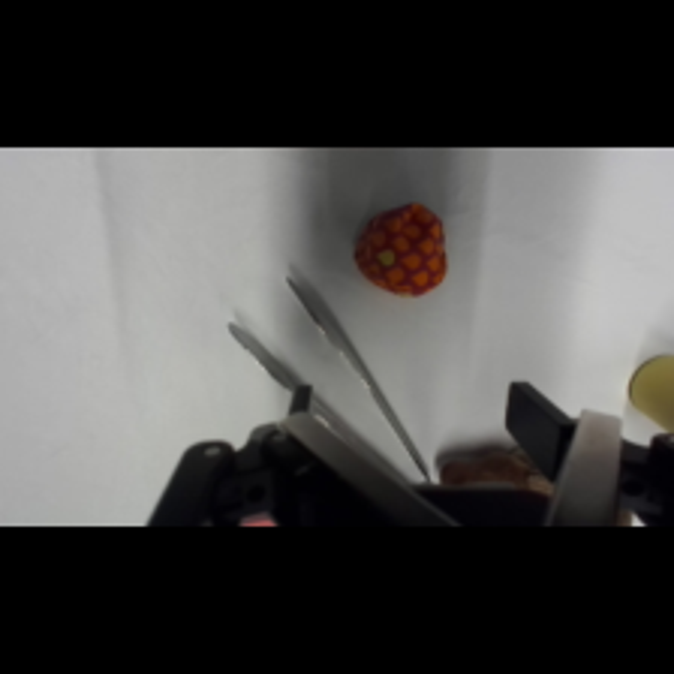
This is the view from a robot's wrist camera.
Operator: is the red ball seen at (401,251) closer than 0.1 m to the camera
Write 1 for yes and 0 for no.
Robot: 0
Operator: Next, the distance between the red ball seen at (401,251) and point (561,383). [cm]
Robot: roughly 20.5 cm
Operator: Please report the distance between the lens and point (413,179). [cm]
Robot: roughly 28.5 cm
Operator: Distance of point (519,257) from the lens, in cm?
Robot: roughly 30.1 cm
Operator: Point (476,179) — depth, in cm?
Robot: roughly 28.6 cm
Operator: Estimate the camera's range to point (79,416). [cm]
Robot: roughly 32.4 cm
